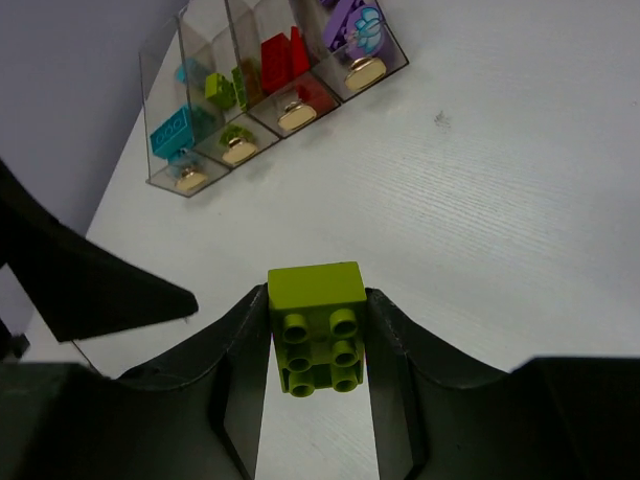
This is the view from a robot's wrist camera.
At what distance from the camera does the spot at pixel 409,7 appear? 41.9 centimetres
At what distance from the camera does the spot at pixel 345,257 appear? 39.3 centimetres
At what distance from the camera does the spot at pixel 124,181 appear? 62.0 centimetres
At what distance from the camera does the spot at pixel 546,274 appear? 30.3 centimetres
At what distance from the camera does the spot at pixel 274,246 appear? 44.1 centimetres
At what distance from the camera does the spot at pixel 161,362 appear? 8.2 centimetres
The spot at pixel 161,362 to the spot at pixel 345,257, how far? 31.7 centimetres
